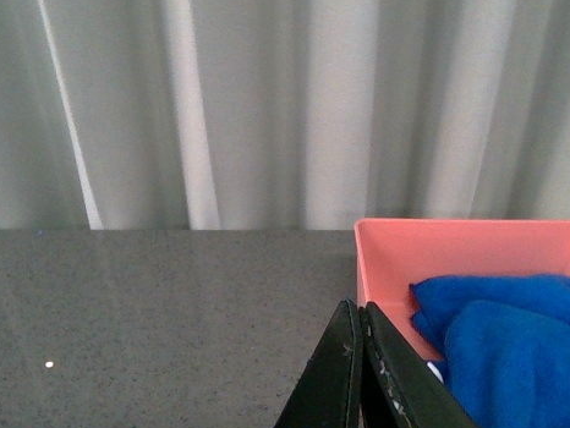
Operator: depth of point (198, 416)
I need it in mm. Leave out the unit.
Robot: 414
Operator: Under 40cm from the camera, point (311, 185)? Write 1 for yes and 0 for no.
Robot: 0
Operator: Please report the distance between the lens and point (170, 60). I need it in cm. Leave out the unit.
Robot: 57.3
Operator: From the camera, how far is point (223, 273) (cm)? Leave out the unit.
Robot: 59.2
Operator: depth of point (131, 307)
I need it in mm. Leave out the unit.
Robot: 538
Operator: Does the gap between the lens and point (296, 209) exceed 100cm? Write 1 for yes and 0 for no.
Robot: 0
